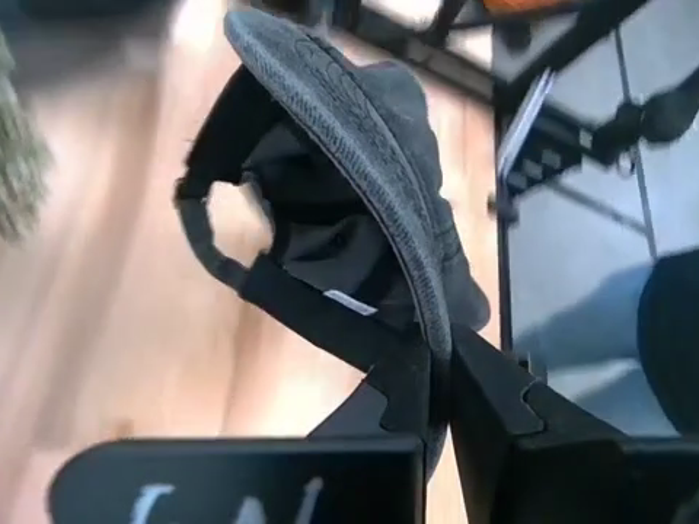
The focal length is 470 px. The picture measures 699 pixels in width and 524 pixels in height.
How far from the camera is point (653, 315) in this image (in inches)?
31.43

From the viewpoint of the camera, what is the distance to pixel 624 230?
2.439m

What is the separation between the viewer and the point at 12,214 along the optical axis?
1.041ft

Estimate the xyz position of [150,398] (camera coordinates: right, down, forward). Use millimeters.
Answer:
(-170, 117, 420)

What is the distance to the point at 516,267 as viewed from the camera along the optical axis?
672mm

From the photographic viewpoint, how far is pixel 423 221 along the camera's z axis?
105mm

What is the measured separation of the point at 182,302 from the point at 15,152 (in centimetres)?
19.1

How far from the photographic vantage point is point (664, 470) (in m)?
0.032

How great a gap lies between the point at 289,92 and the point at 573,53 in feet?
2.212

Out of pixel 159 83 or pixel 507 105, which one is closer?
pixel 159 83

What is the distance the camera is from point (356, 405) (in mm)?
68

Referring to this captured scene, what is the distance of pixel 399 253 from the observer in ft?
0.324

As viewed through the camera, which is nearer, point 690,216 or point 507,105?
point 507,105

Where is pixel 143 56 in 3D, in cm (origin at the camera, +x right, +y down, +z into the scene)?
(-20.9, -21.0, 50.1)

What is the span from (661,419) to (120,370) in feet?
2.699

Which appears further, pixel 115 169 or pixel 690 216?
pixel 690 216

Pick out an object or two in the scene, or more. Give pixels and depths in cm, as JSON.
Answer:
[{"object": "cap", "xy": [347, 160], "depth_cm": 9.5}]

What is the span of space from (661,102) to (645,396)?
0.511 meters
